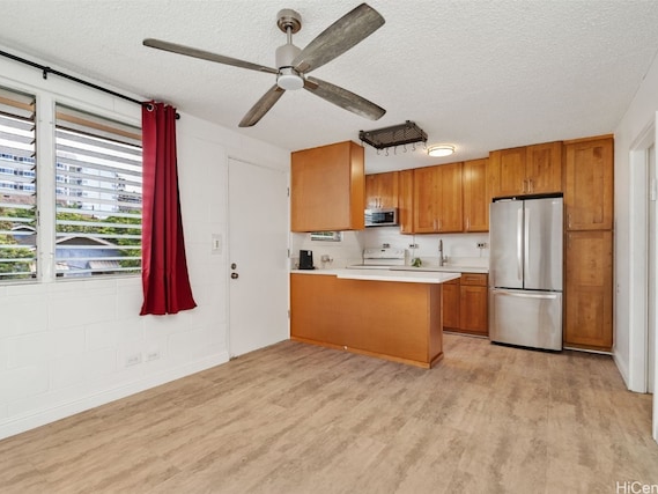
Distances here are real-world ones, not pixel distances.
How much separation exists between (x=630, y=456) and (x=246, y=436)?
7.55 ft

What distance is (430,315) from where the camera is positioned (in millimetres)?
3450

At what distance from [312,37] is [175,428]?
270 cm

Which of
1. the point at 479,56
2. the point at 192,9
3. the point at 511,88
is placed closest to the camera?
the point at 192,9

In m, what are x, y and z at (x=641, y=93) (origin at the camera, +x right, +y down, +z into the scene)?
(2.42, -1.19, 2.56)

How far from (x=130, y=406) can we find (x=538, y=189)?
15.5 feet

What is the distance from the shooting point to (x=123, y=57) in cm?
239

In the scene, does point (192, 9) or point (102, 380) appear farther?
point (102, 380)

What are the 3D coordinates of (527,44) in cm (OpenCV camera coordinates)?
(125, -127, 210)

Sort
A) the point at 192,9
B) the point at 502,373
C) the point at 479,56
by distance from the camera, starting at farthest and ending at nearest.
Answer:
1. the point at 502,373
2. the point at 479,56
3. the point at 192,9

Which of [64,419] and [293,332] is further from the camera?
[293,332]

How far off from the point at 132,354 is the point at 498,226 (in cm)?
415

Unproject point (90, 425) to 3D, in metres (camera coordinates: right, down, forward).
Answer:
(-1.64, 1.23, 2.42)

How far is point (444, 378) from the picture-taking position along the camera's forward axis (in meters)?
3.15

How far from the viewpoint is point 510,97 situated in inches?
112

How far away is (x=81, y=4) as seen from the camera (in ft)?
6.16

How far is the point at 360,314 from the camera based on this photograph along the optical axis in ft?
13.0

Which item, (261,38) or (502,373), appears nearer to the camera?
(261,38)

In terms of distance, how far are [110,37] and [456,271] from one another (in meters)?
4.38

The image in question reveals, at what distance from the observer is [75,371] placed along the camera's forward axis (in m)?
2.59

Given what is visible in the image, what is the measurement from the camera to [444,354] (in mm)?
3867

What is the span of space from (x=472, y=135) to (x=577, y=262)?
6.29 feet

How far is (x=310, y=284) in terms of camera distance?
446 centimetres
